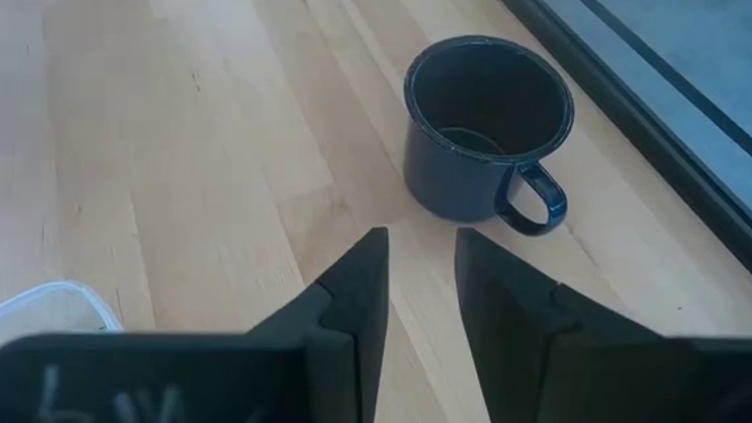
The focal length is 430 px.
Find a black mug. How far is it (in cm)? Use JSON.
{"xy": [488, 128], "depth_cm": 33.2}
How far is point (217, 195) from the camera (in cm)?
31.2
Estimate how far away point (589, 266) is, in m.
0.300
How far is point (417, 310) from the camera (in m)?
0.279
